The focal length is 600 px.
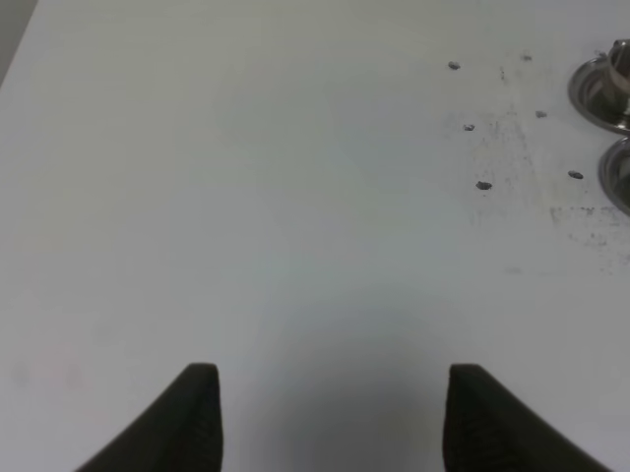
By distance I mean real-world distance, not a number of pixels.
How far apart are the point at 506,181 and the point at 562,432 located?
190 millimetres

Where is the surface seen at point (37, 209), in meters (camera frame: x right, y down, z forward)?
(-0.209, -0.022, 0.447)

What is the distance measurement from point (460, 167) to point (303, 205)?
0.413ft

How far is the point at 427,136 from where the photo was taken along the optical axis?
1.587 ft

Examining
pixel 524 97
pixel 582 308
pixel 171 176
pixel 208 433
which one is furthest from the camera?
pixel 524 97

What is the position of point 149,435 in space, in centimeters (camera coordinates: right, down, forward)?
(-2.6, 2.9, 9.0)

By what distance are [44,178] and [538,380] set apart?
38.2 cm

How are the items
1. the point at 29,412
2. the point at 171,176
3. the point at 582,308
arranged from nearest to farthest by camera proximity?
the point at 29,412
the point at 582,308
the point at 171,176

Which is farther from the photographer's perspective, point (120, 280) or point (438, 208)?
point (438, 208)

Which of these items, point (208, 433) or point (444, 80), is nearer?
point (208, 433)

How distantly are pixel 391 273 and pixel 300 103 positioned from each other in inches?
7.23

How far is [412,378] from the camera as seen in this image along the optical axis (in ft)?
1.199

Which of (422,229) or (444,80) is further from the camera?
(444,80)

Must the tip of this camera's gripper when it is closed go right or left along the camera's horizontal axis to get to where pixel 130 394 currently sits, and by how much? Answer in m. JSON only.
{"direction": "left", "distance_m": 0.118}

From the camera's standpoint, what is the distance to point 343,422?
1.151 feet

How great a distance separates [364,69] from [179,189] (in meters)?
0.201

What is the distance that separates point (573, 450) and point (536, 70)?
499mm

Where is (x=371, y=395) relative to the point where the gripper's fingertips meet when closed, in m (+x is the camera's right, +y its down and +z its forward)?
(0.027, 0.064, 0.236)

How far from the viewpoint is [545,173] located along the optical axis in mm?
458

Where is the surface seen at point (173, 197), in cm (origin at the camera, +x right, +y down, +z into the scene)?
(-11.0, -3.2, 45.1)

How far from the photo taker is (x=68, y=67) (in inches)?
21.32

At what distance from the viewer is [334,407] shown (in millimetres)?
356

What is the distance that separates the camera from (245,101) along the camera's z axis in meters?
0.510

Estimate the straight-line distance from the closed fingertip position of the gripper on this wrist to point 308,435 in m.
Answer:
0.239

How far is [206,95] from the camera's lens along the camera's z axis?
51.5cm

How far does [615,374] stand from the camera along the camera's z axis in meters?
0.363

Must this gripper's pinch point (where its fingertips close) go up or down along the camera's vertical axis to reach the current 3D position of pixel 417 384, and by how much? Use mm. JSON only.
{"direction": "down", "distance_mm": 58}
